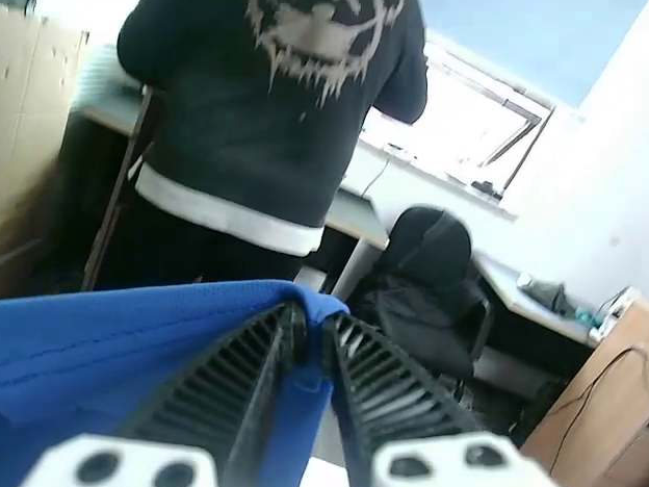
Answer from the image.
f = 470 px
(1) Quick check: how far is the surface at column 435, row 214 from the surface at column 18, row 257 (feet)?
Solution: About 5.9 ft, straight-line.
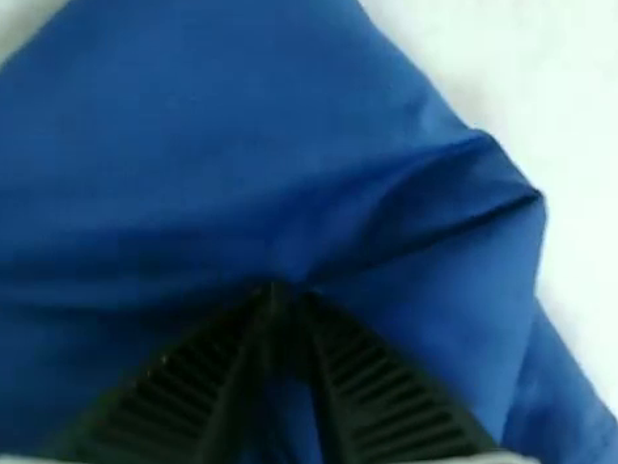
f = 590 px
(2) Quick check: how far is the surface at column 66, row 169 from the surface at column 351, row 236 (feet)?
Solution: About 0.2 ft, straight-line.
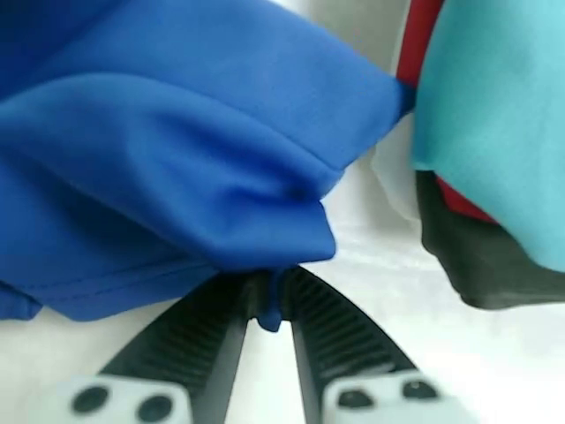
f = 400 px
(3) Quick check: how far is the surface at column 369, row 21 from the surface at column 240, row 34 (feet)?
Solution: About 0.2 ft, straight-line.
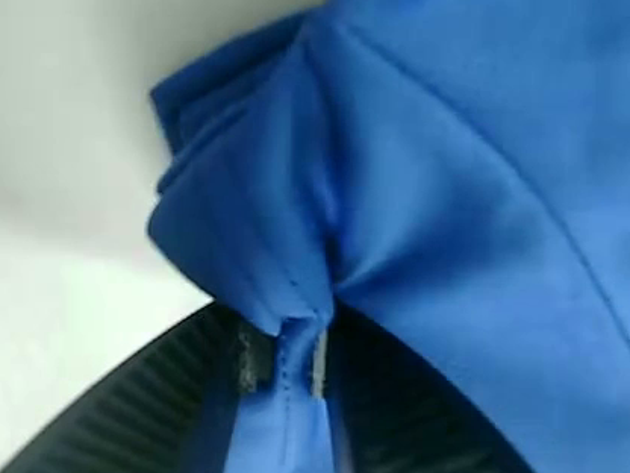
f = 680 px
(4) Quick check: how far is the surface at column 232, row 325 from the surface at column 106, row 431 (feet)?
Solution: About 0.1 ft, straight-line.
